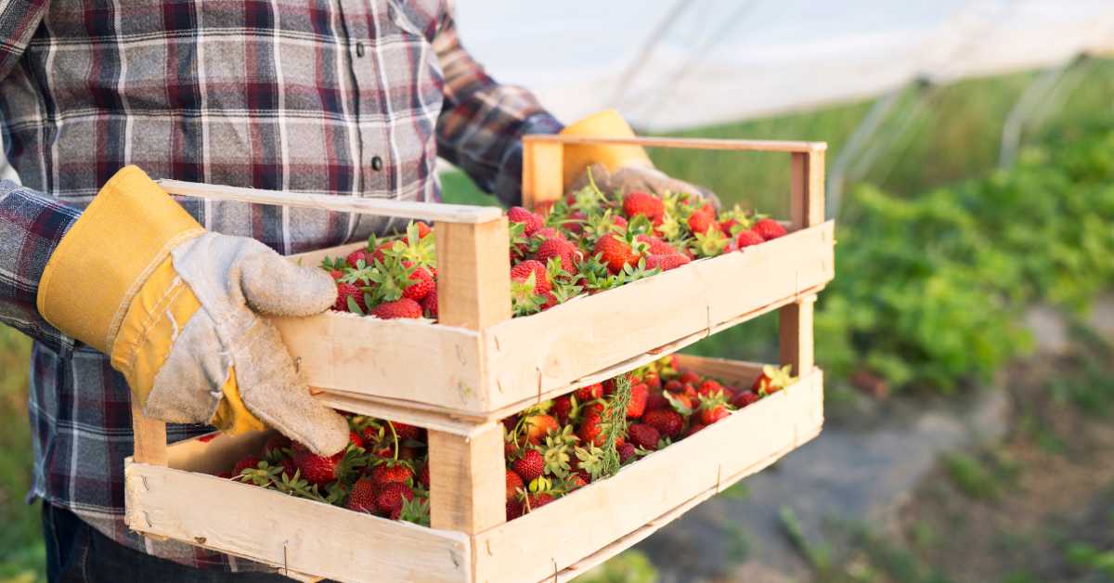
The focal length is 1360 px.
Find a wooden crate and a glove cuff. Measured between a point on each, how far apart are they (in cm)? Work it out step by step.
Wooden crate: pixel (562, 331), depth ~ 100.7 cm
Glove cuff: pixel (112, 257), depth ~ 100.9 cm
Offset in the image plane ~ 33.7 cm
Depth offset = 100.9 - 100.7 = 0.2 cm
Distance = sqrt(offset in the image plane**2 + depth offset**2) = sqrt(33.7**2 + 0.2**2) = 33.7 cm
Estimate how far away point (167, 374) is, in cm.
98.7
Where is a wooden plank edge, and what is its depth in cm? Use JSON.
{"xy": [335, 203], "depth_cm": 98.0}
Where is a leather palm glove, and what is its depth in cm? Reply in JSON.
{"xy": [187, 314], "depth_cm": 97.6}
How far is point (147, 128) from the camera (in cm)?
121.6
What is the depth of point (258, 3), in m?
1.215
